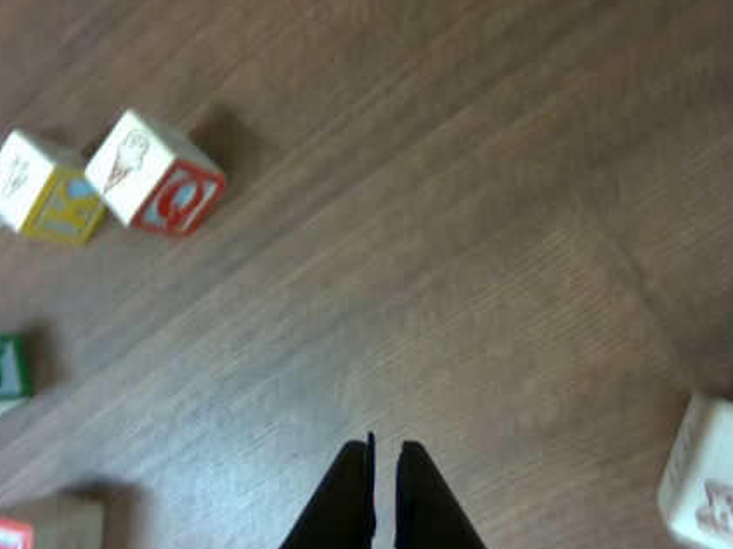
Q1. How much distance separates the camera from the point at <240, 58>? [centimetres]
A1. 21.6 cm

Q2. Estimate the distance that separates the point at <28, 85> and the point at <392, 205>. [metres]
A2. 0.194 m

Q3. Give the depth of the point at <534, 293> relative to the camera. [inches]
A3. 6.5 in

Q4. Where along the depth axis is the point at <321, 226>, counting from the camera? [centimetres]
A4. 19.4 cm

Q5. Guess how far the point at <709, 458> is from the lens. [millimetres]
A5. 117 mm

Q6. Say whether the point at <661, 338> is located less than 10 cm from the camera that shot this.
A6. No

